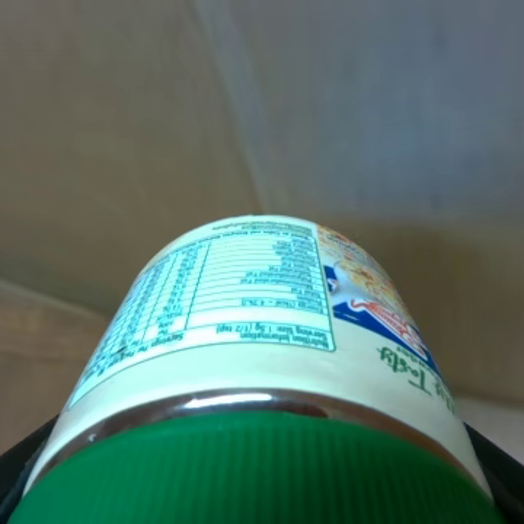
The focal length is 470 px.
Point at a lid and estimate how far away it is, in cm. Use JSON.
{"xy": [253, 466], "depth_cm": 4.8}
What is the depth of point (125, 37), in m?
0.175
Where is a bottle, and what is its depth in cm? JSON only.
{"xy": [259, 412], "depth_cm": 5.5}
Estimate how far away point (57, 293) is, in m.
0.389
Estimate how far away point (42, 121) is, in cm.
23.5
